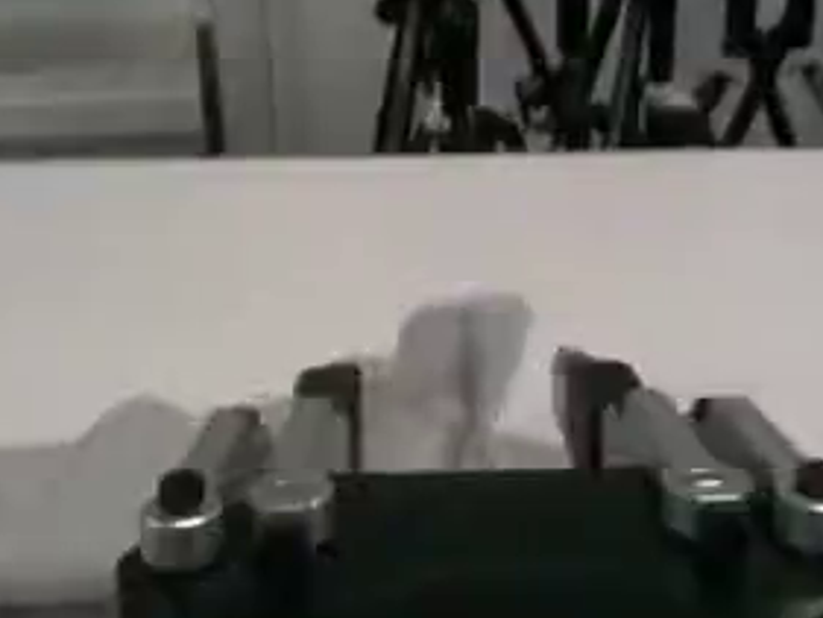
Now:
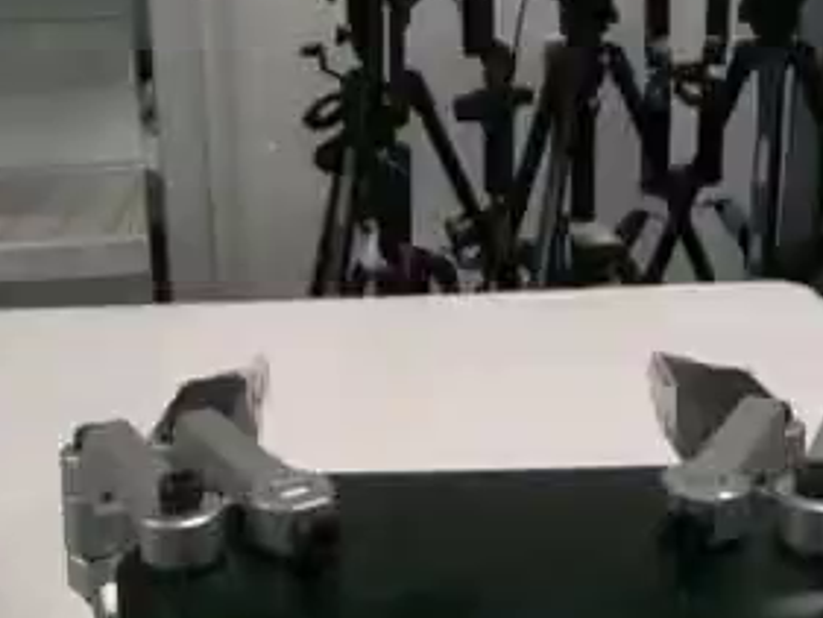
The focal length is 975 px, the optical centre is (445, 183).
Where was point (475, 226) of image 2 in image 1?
[546, 87]
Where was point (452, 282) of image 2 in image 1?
[519, 143]
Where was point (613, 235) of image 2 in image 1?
[691, 99]
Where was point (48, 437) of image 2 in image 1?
[75, 300]
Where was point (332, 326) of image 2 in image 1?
[386, 188]
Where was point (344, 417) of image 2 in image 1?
[394, 288]
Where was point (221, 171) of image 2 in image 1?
[281, 26]
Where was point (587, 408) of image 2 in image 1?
[666, 287]
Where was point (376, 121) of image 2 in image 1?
out of view
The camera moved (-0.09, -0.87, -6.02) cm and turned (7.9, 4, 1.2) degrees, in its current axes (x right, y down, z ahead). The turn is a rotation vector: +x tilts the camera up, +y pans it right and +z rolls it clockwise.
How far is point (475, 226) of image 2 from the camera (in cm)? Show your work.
Same point in image 1: (546, 87)
Lens distortion: small
Corrected for the turn = (546, 87) rotated by (-7.9, -4, -1.2) degrees = (477, 221)
Disparity in y = 221 - 226 = -5 px, too small to triangulate
Depth: about 121.4 cm
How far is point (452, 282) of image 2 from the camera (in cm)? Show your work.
Same point in image 1: (519, 143)
Lens distortion: small
Corrected for the turn = (519, 143) rotated by (-7.9, -4, -1.2) degrees = (451, 277)
Disparity in y = 277 - 282 = -5 px, too small to triangulate
Depth: about 117.5 cm
